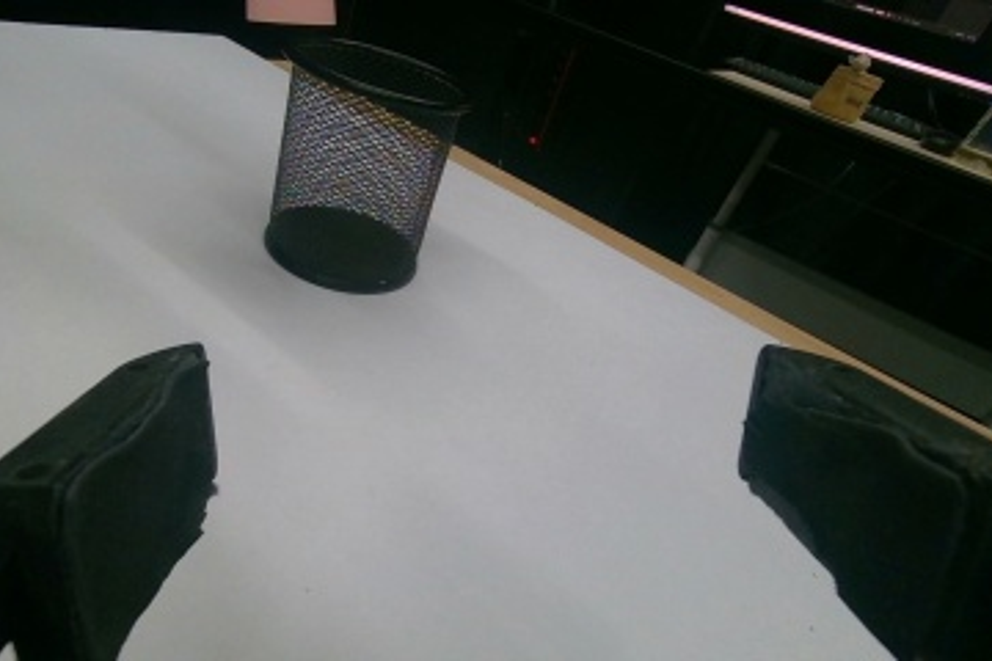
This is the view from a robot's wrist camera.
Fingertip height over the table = 9.3 cm
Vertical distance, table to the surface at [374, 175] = 6.2 cm
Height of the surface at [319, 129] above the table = 7.3 cm
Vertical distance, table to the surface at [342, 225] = 3.4 cm
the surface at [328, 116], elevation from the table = 8.1 cm
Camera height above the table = 15.6 cm
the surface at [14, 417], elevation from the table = 0.0 cm
